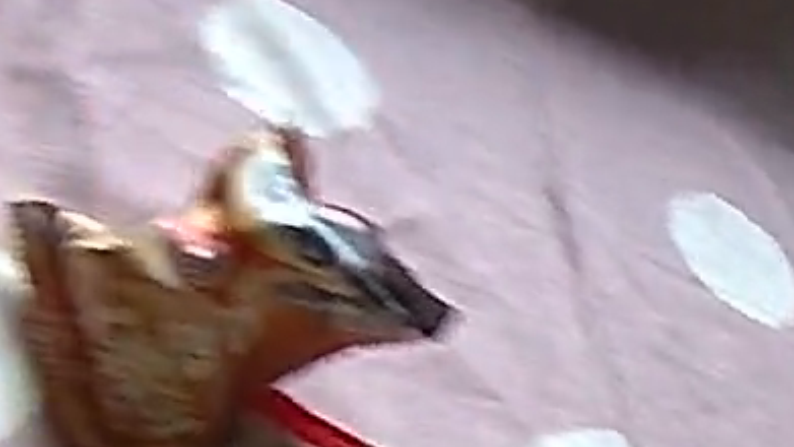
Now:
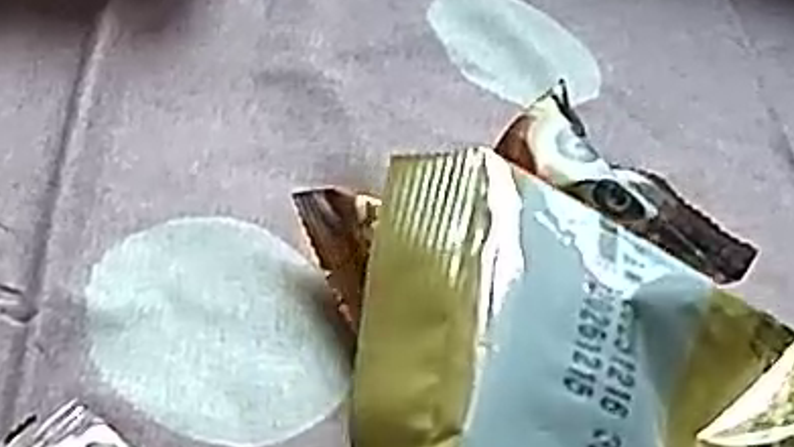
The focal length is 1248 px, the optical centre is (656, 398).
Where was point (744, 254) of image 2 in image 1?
[438, 313]
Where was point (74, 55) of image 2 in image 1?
out of view
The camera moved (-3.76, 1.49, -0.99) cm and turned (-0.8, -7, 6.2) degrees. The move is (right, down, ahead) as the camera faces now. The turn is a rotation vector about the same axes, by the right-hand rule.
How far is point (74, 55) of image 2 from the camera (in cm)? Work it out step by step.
Same point in image 1: out of view, so can't triangulate
Depth by eye ≈ 31.2 cm
